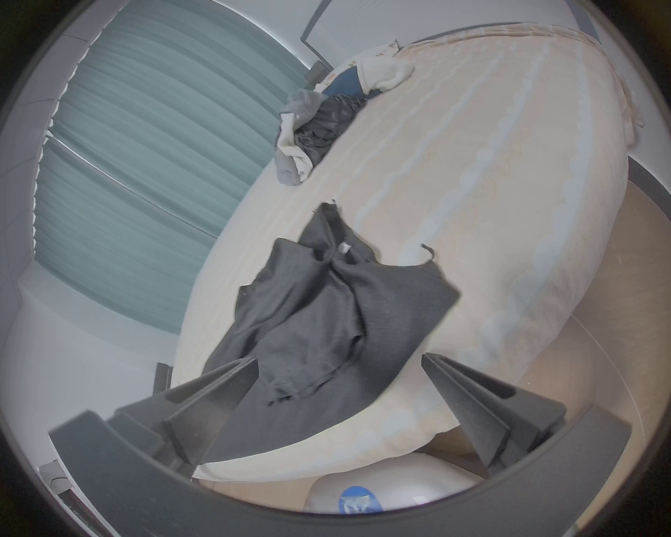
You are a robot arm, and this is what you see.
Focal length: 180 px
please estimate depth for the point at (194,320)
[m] 0.679
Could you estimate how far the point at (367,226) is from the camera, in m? 0.176
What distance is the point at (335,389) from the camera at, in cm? 11.9
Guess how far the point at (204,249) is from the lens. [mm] 1545
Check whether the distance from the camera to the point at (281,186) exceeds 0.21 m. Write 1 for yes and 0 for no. 1
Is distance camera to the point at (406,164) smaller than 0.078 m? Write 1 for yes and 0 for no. 0
